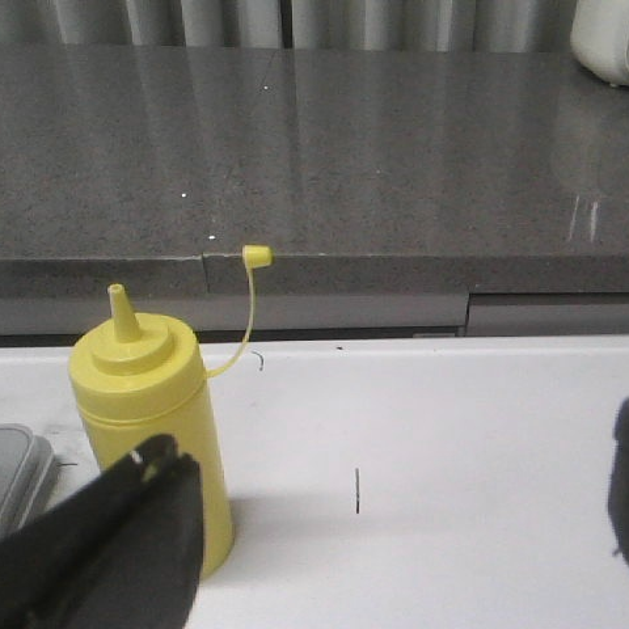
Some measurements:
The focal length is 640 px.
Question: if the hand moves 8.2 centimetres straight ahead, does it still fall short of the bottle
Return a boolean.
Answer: true

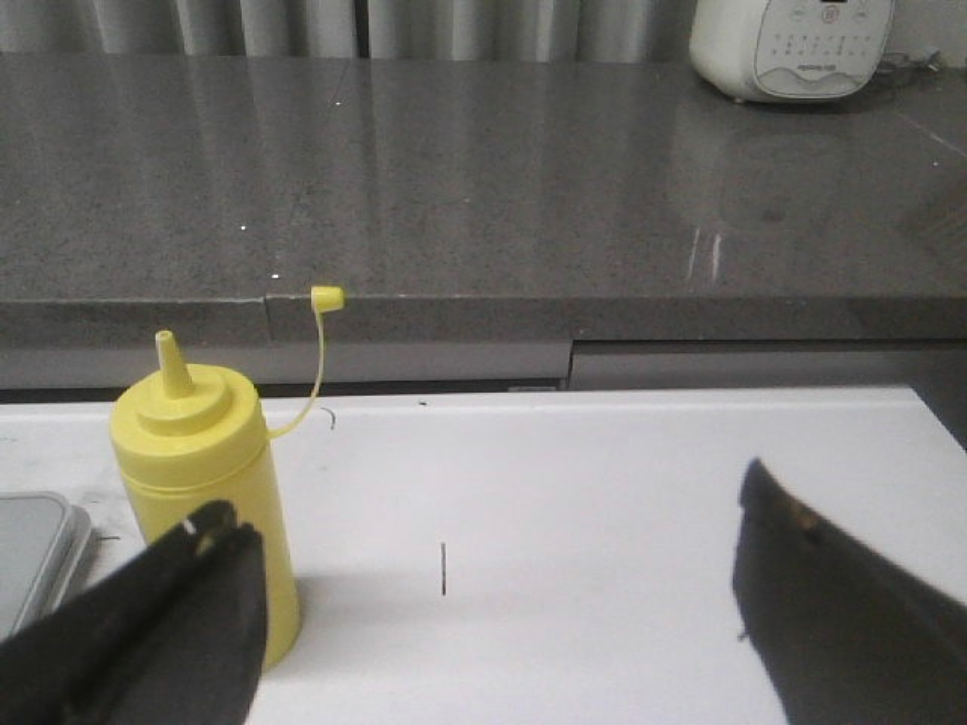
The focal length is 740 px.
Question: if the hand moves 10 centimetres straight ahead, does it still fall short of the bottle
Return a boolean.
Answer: true

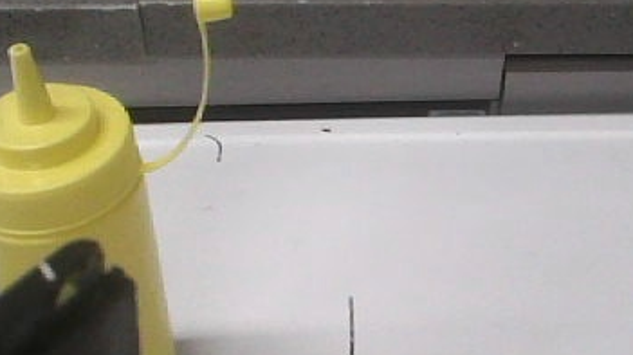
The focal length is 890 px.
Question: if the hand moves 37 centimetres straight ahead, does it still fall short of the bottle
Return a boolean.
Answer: false

